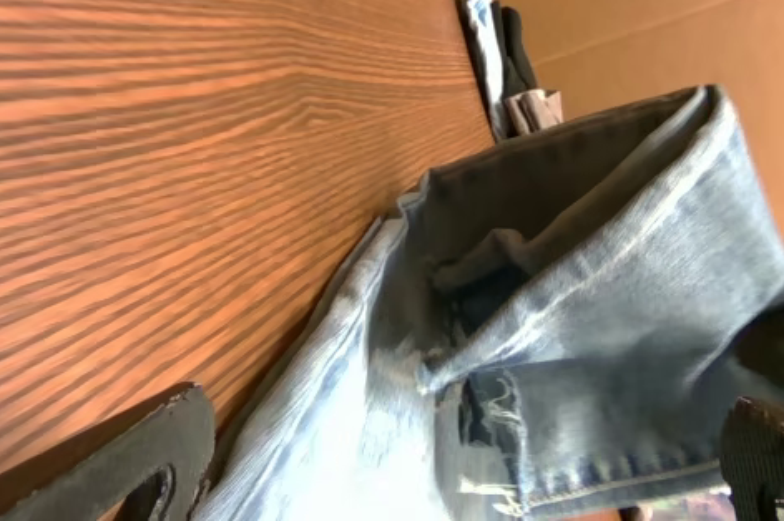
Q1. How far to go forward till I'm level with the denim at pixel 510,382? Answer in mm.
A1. 117 mm

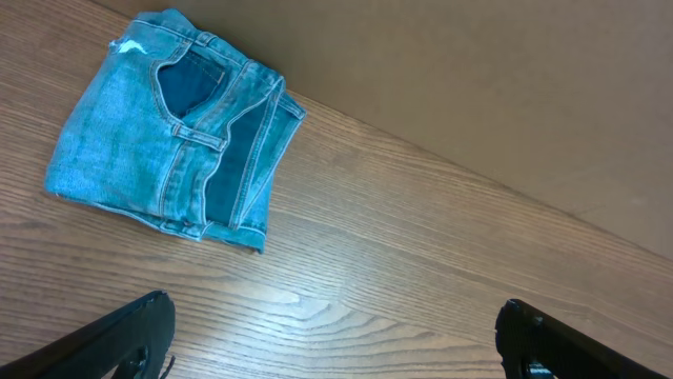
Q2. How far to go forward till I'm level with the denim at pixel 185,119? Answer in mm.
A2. 252 mm

